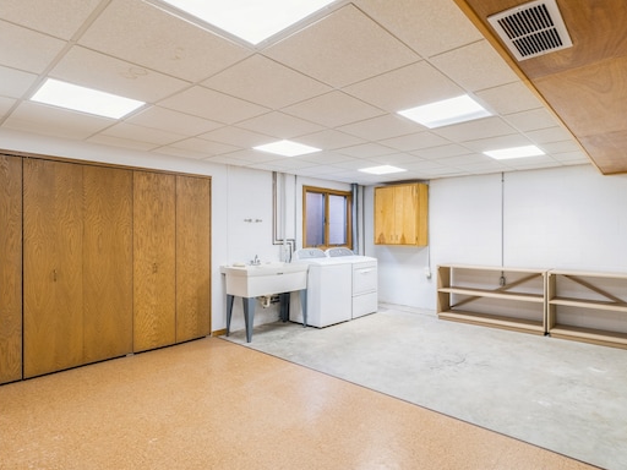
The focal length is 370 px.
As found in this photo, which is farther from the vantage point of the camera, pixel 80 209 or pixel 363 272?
pixel 363 272

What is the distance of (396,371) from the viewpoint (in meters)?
3.68

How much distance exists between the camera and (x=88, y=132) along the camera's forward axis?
3732 mm

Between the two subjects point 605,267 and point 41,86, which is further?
point 605,267

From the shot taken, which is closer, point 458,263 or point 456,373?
point 456,373

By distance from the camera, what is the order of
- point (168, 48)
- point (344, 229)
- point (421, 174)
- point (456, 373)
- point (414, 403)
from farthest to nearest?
point (344, 229) > point (421, 174) > point (456, 373) > point (414, 403) > point (168, 48)

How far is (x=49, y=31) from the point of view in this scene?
1.89 meters

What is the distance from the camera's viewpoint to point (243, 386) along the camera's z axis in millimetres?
3448

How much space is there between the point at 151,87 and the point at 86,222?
2.21 metres

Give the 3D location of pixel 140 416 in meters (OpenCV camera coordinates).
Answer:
(-1.31, 1.40, 2.93)

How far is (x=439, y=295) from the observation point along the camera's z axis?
19.4ft

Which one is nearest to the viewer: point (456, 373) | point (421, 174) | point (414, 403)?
point (414, 403)

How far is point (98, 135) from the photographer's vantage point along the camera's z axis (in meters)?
3.81

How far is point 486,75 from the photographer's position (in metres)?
2.19

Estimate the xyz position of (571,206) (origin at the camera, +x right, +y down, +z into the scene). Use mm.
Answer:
(3675, -408, 5010)

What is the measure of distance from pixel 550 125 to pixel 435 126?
101cm

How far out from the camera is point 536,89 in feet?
6.75

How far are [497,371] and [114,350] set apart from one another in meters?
4.15

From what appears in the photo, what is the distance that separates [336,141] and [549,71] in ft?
7.46

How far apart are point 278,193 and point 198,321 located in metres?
2.25

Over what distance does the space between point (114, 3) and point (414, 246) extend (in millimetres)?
5915

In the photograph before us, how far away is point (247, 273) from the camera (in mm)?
4818

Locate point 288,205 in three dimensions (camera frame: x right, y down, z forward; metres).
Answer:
(-0.39, -0.49, 6.13)
